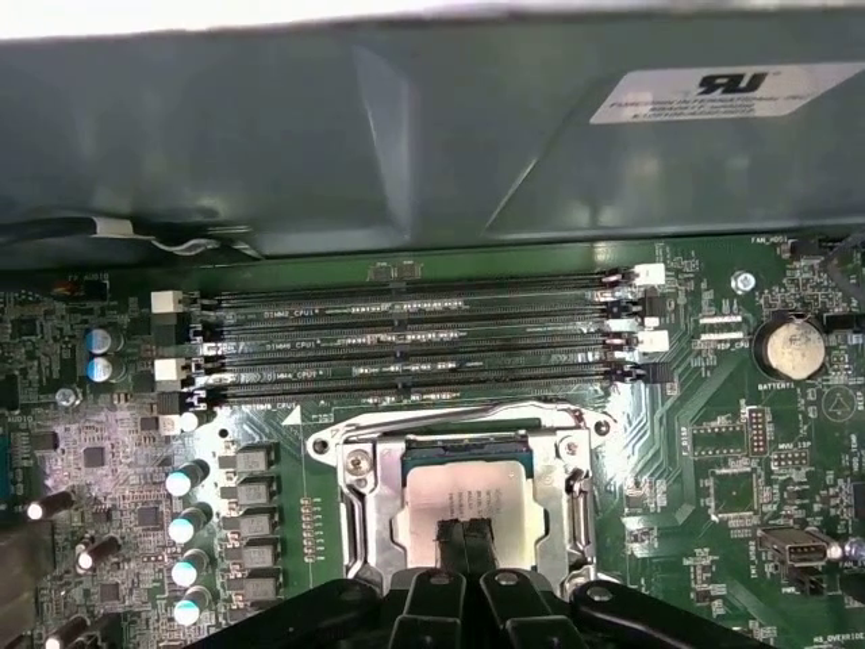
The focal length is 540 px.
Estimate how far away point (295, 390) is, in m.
0.179
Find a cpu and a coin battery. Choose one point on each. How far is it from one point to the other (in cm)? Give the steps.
Cpu: pixel (466, 494), depth: about 17.3 cm
Coin battery: pixel (791, 346), depth: about 17.9 cm
Offset across the image: about 12.0 cm
Depth offset = 17.9 - 17.3 = 0.6 cm
Distance = sqrt(offset across the image^2 + depth offset^2) = sqrt(12.0^2 + 0.6^2) = 12.0 cm
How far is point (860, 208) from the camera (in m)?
0.163
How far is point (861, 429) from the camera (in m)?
0.187
